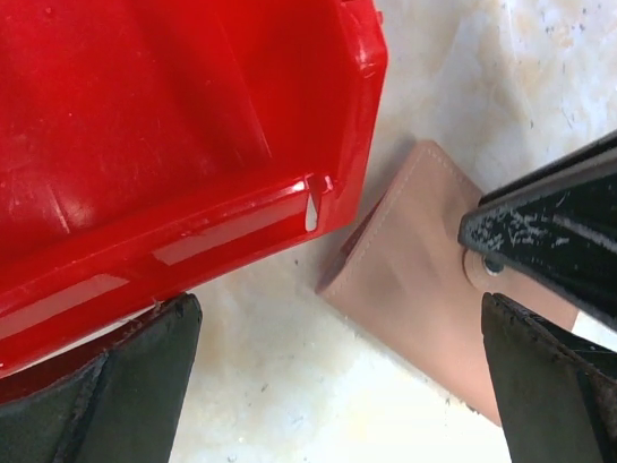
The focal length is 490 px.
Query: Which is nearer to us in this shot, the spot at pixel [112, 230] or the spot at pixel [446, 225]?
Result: The spot at pixel [112, 230]
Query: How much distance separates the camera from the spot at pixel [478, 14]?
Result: Roughly 20.3 cm
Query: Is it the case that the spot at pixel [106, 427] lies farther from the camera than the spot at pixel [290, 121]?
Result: No
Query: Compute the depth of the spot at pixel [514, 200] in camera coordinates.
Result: Roughly 15.3 cm
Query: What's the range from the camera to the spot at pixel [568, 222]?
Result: Roughly 14.4 cm
